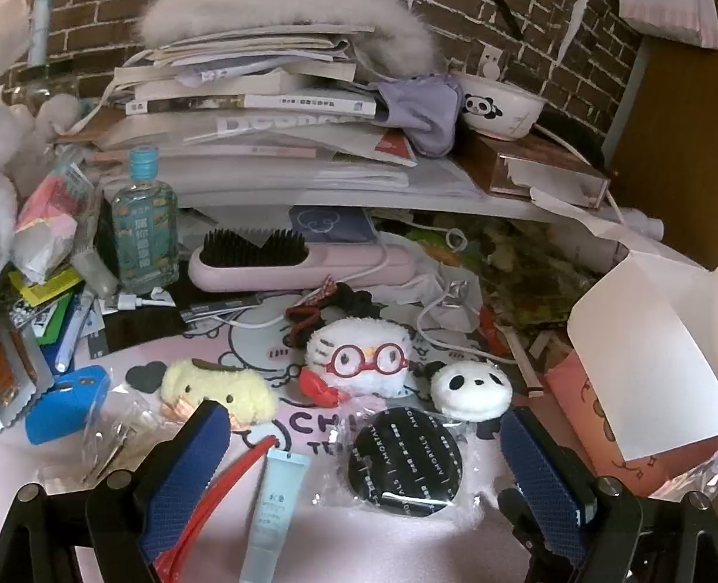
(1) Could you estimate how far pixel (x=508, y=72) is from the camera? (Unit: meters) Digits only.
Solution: 0.553
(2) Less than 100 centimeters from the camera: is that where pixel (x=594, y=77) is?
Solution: Yes.
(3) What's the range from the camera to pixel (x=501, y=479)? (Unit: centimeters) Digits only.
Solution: 20.0
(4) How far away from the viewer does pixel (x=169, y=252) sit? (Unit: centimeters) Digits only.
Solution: 25.8
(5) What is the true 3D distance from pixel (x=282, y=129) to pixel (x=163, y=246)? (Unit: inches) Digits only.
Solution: 5.7
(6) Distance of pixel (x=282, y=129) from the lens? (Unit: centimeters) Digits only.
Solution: 29.5
